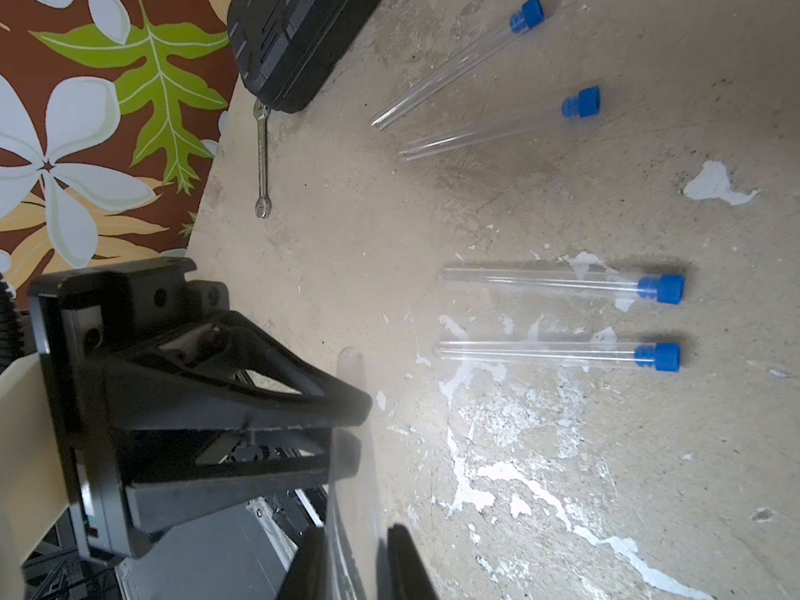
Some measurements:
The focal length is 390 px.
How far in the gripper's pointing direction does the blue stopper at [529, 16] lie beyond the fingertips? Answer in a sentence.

The forward offset of the blue stopper at [529, 16] from the gripper's fingertips along the gripper's pointing direction is 11.0 inches.

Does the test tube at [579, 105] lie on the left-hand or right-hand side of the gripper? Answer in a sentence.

The lateral correction needed for the test tube at [579, 105] is to the right.

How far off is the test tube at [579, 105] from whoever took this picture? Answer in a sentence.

The camera sees the test tube at [579, 105] at a depth of 10.0 inches.

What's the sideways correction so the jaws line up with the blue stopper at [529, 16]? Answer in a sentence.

The left/right gap between the gripper fingers and the blue stopper at [529, 16] measures 4.9 inches right.

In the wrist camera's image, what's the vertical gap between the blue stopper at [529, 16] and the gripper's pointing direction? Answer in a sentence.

The vertical component of the blue stopper at [529, 16]'s offset from the gripper axis, in the wrist image, is 5.9 inches up.

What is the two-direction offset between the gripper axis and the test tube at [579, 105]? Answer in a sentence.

The sideways and vertical offset from the gripper's axis to the test tube at [579, 105] is 5.8 inches right and 3.8 inches up.

